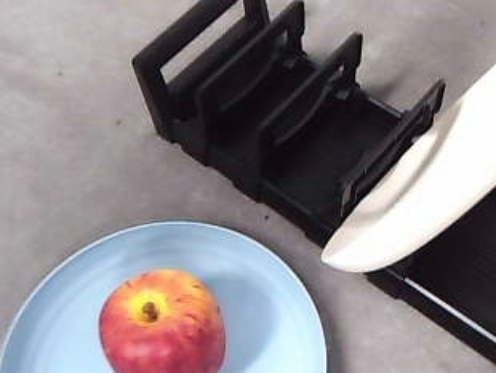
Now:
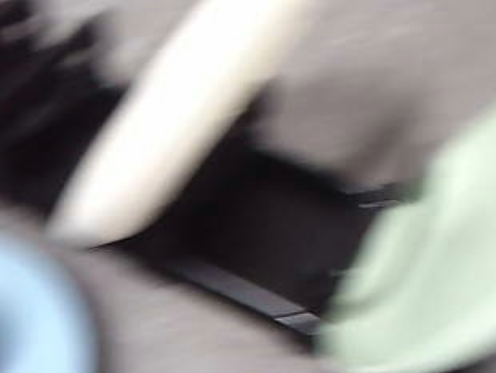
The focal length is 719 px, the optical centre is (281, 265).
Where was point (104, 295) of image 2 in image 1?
[338, 299]
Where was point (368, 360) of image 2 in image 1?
out of view
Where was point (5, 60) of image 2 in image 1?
[269, 63]
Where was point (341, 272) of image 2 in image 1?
out of view
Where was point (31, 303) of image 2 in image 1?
[278, 301]
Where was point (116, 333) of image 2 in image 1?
[346, 337]
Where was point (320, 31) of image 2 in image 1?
out of view
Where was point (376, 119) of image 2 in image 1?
out of view
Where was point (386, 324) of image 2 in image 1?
out of view
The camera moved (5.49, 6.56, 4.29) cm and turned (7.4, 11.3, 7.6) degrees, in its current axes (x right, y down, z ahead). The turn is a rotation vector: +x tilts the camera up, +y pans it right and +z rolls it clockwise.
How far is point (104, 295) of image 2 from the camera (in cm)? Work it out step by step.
Same point in image 1: (338, 299)
Lens distortion: small
With the camera's turn undone = (338, 299) rotated by (-7.4, -11.3, -7.6) degrees = (206, 395)
Disparity in x = 206 - 104 = 102 px
Pixels from centre = 206 - 281 = -75 px
Depth = (focal length * move right - pixels from centre * move ahead) / disparity = (719 * 5.49 - (-75) * 4.29) / 102 = (3947.31 - (-321.75)) / 102 = 4269.06 / 102 = 41.9 cm
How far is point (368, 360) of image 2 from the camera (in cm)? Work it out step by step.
Same point in image 1: out of view, so can't triangulate
Estimated depth: about 32.8 cm
